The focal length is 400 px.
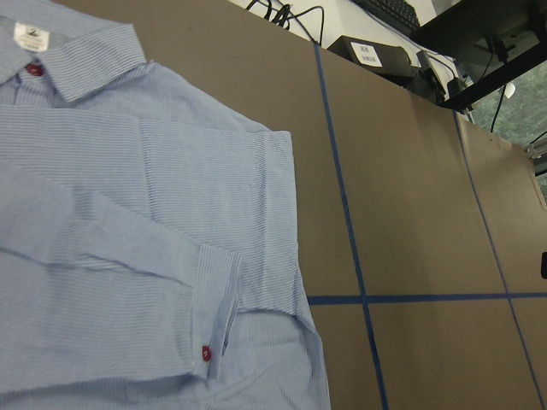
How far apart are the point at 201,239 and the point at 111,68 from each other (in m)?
0.178

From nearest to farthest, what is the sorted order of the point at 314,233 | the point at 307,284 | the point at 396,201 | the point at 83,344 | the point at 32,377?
the point at 32,377 < the point at 83,344 < the point at 307,284 < the point at 314,233 < the point at 396,201

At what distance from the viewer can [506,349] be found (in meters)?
0.632

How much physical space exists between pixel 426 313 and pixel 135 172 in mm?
415

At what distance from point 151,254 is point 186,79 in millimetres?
197

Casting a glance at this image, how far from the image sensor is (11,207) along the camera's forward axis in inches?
11.18

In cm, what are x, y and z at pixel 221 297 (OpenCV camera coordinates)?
(-4.7, 8.1, 35.8)

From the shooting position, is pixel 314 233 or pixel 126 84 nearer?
pixel 126 84

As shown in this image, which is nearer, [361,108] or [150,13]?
[150,13]

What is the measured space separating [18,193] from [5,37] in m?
0.138

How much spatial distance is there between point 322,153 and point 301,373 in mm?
268

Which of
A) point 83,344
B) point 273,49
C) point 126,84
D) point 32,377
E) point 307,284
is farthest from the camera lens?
point 273,49

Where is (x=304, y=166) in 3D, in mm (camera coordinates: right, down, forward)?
(38, -49, 487)

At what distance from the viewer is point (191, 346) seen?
1.071ft

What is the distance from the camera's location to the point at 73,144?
32.6 centimetres

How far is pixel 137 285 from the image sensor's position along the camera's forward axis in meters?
0.319

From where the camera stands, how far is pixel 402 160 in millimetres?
628

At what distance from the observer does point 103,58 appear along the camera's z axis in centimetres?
36.6

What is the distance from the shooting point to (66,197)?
1.013ft

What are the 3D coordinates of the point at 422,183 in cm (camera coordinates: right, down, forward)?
(23.9, -3.9, 64.0)

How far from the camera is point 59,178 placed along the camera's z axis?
1.019ft

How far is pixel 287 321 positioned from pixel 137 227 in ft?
0.564

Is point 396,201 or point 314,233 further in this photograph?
point 396,201
